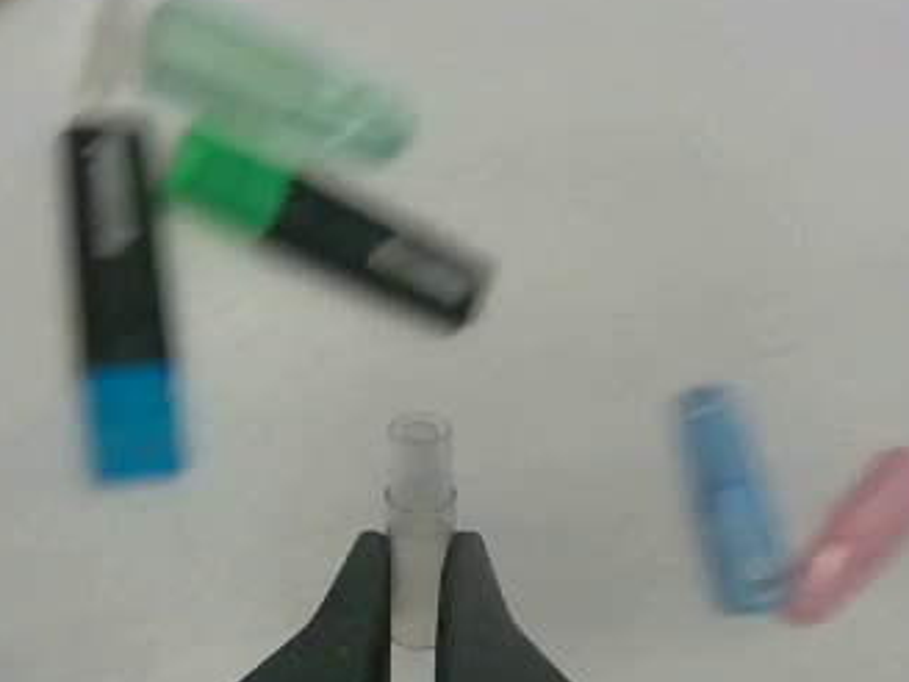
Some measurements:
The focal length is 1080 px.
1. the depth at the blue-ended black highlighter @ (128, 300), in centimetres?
31.0 centimetres from the camera.
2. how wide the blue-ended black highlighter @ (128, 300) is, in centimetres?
It measures about 2.5 centimetres.
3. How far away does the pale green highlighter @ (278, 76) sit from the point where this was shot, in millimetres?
That's 330 millimetres.
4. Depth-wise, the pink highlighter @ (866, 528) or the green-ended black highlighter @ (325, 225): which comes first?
Closer: the green-ended black highlighter
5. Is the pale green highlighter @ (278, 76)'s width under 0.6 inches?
no
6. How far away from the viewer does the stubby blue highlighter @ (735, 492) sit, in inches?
Somewhere near 15.4 inches.
